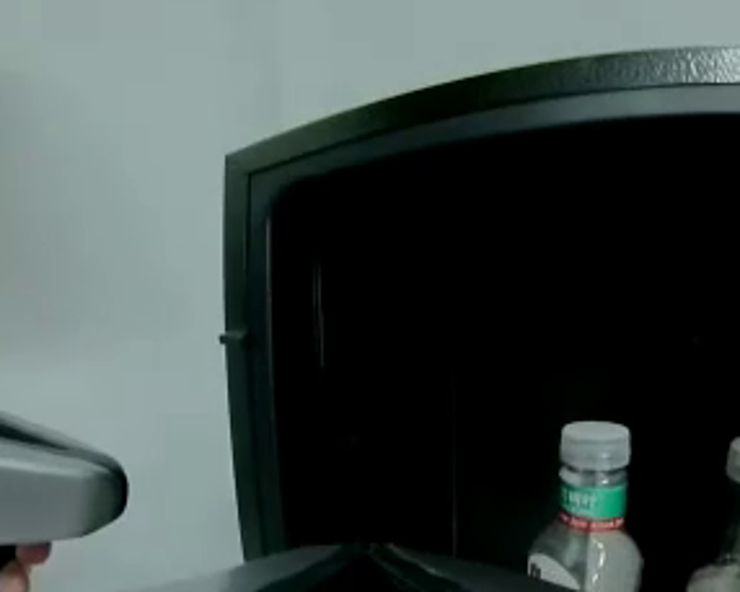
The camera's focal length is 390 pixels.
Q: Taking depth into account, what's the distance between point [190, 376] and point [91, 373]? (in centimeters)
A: Between point [190, 376] and point [91, 373], the distance is 15.5 cm.
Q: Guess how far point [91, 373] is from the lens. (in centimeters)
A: The estimated depth of point [91, 373] from the camera is 43.4 cm.
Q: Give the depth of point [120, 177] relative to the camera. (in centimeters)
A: Looking through the camera, point [120, 177] is about 50.2 cm away.
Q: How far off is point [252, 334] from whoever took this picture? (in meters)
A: From where the picture was taken, point [252, 334] is about 0.203 m away.
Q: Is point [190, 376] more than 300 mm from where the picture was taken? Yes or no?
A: Yes
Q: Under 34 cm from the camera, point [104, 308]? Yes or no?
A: No
